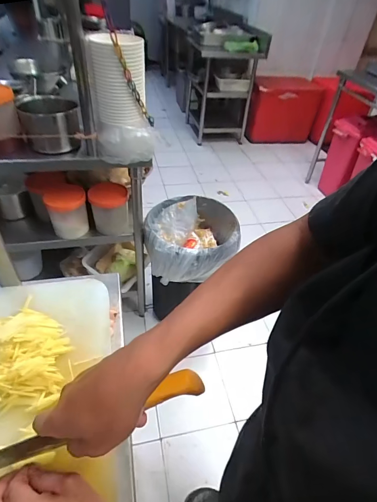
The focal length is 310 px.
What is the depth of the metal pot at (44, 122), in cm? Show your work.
Edge pixels: (19, 123), (79, 123)
Physical size: about 18.2 cm
Apparent size = 79 - 19 = 60 px
Depth = focal length * physical size / apparent size = 310 * 18.2 / 60 = 94.0 cm
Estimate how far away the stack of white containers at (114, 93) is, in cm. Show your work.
Edge pixels: (108, 32), (124, 164)
Physical size: about 36.4 cm
Apparent size = sqrt((124 - 108)^2 + (164 - 32)^2) = 133 px
Depth = focal length * physical size / apparent size = 310 * 36.4 / 133 = 84.8 cm
